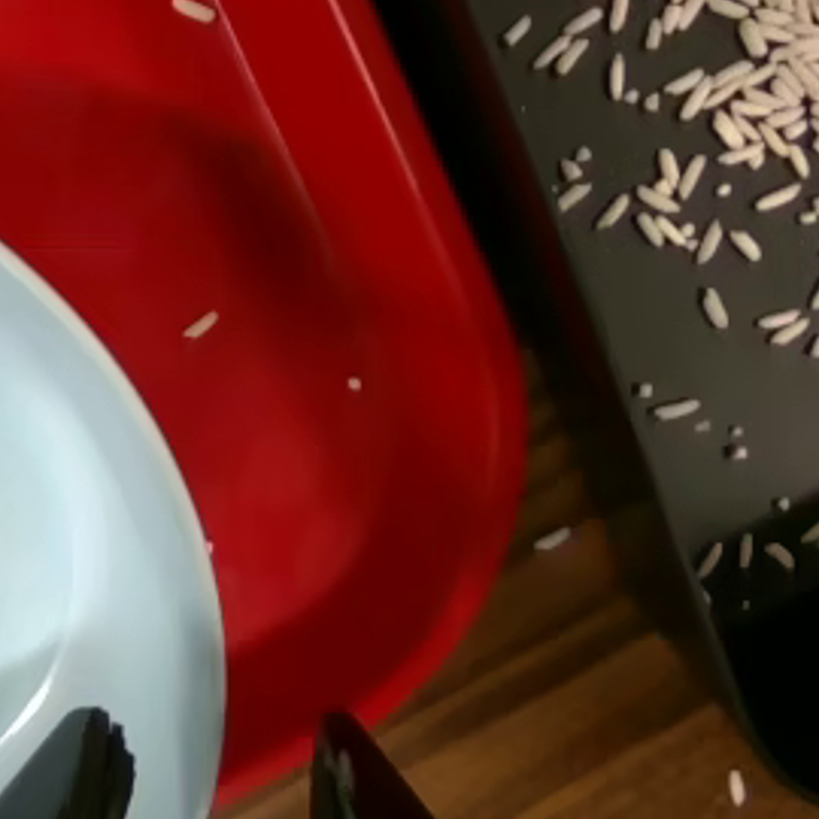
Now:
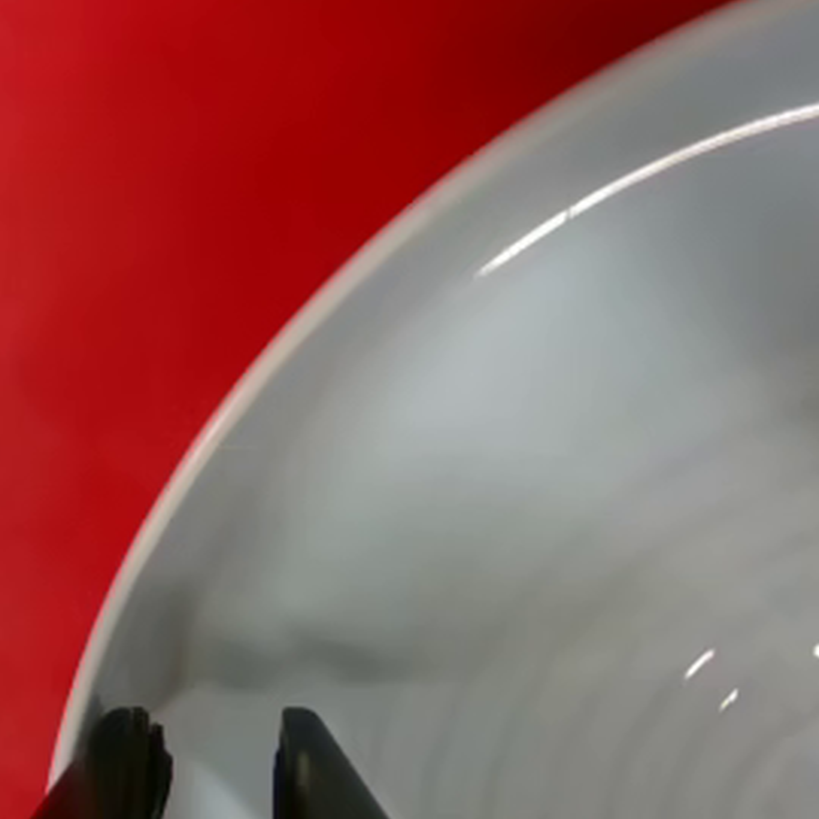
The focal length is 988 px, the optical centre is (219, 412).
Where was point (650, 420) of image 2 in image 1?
out of view
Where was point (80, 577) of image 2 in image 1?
out of view
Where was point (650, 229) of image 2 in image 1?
out of view
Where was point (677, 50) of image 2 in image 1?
out of view
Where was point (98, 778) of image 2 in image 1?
on the gripper
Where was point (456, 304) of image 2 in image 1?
out of view
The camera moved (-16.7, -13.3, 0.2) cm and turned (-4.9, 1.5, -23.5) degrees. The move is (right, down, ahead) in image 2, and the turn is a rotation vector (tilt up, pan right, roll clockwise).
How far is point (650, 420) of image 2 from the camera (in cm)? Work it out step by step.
Same point in image 1: out of view, so can't triangulate
Estimated depth ~ 9.5 cm
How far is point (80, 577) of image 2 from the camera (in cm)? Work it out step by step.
Same point in image 1: out of view, so can't triangulate
Estimated depth ~ 10.9 cm
